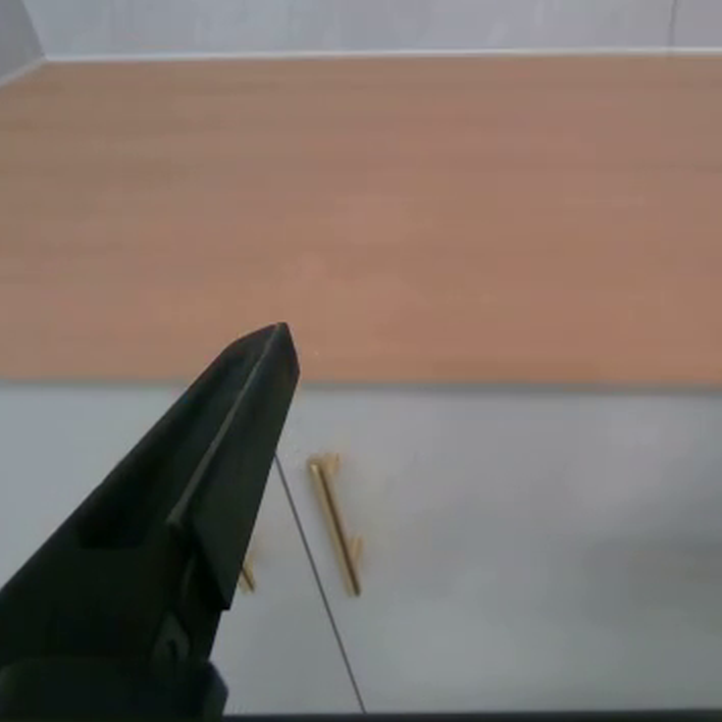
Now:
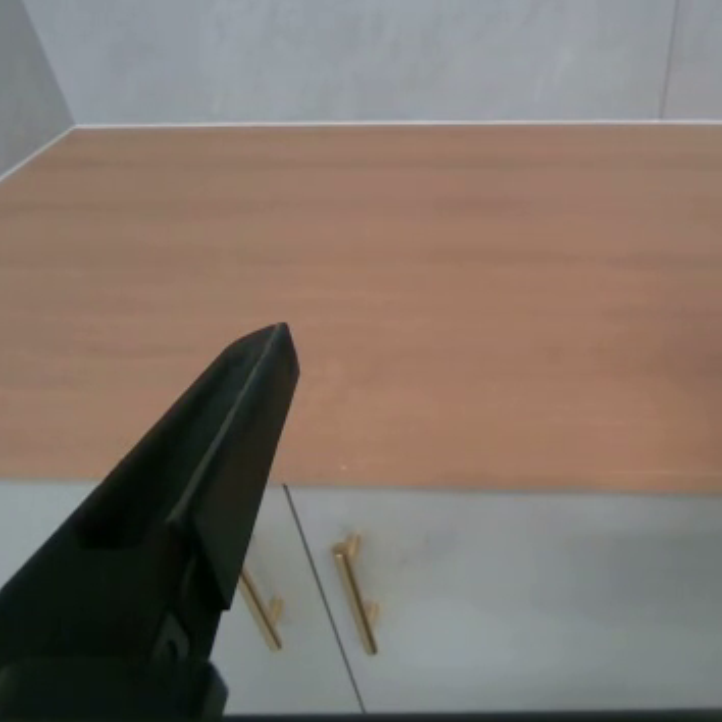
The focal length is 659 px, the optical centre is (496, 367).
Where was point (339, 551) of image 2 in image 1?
[315, 463]
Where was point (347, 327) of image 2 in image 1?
[328, 228]
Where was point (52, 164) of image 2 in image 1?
[20, 92]
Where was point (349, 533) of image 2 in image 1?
[327, 452]
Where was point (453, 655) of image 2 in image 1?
[448, 604]
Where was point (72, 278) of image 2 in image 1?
[29, 189]
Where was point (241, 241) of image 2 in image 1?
[216, 154]
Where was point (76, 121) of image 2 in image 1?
[46, 53]
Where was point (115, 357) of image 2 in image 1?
[68, 259]
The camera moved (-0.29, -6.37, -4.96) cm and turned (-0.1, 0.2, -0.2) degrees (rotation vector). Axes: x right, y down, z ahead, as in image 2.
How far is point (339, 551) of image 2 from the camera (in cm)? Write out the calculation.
Match in image 1: (315, 463)
Lens distortion: small
With the camera's turn undone = (315, 463) rotated by (0.1, -0.2, 0.2) degrees = (312, 461)
Parallax in y = 461 − 551 = -90 px
Pixels from centre = 461 − 367 = 94 px
Depth = (focal length × move down − pixels from centre × move ahead) / parallax = (659 × (-6.37) − 94 × (-4.96)) / (-90) = (-4197.83 − (-466.24)) / (-90) = -3731.59 / (-90) = 41.5 cm
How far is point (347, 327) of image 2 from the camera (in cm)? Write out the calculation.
Match in image 1: (328, 228)
Lens distortion: small
With the camera's turn undone = (328, 228) rotated by (0.1, -0.2, 0.2) degrees = (326, 226)
Parallax in y = 226 − 327 = -101 px
Pixels from centre = 226 − 367 = -141 px
Depth = (focal length × move down − pixels from centre × move ahead) / parallax = (659 × (-6.37) − (-141) × (-4.96)) / (-101) = (-4197.83 − 699.36) / (-101) = -4897.19 / (-101) = 48.5 cm
